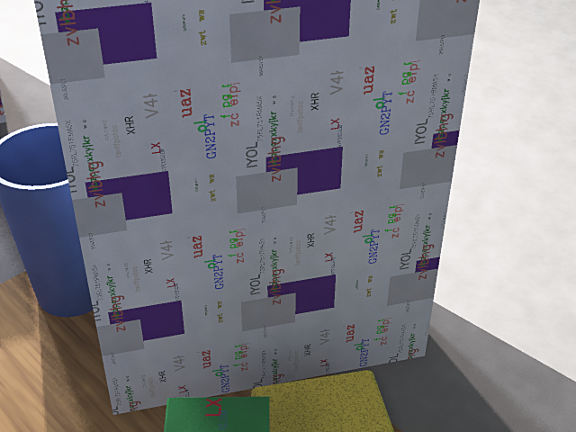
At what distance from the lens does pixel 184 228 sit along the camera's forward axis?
0.440 meters

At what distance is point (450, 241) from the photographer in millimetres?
1744

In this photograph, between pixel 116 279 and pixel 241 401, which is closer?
pixel 241 401

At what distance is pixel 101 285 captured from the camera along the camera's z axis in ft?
1.477

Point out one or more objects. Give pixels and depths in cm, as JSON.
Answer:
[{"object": "cup", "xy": [44, 219], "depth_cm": 51.3}]

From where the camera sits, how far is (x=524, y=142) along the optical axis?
201.0cm

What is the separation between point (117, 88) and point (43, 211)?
152 millimetres

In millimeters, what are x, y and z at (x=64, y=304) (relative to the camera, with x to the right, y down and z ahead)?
(-143, 57, 567)

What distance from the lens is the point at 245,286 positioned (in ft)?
1.559

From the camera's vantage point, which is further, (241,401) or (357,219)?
(357,219)

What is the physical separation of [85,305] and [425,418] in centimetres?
22.7

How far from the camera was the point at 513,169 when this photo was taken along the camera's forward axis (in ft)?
6.332

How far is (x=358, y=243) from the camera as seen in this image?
47.6 cm

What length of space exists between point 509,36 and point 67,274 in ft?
6.762

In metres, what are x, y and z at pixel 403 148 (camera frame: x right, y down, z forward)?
(0.058, -0.034, 0.442)

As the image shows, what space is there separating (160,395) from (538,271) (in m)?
1.289

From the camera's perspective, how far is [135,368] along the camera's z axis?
0.494 metres

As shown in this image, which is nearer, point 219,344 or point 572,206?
point 219,344
